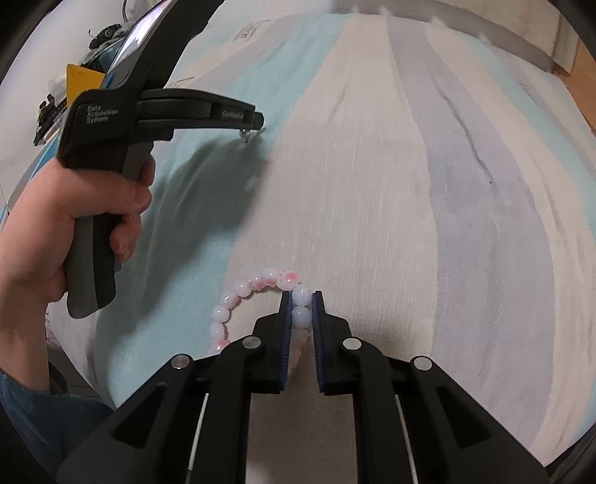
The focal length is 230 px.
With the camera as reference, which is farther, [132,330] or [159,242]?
[159,242]

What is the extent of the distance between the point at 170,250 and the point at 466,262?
0.808 feet

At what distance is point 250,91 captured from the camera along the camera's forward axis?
30.2 cm

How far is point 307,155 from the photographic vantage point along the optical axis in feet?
0.679

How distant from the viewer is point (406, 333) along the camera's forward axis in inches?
5.12

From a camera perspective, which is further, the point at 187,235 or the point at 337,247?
the point at 187,235

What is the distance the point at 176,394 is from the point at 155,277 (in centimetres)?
15.5

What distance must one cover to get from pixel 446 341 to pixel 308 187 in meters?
0.160

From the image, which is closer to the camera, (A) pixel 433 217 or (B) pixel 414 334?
(B) pixel 414 334

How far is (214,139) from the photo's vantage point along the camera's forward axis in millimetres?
240

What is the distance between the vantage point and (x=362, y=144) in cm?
20.8

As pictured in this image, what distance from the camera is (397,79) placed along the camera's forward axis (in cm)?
29.4

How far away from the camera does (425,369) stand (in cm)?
5.7

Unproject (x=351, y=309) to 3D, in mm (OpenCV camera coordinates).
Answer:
(30, 43, 142)

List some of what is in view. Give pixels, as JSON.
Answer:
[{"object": "pink-white bead bracelet", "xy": [238, 290]}]

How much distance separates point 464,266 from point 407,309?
60 mm

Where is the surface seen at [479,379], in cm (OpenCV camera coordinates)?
(12.3, 9.6, 10.4)

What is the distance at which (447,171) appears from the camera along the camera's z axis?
0.601ft
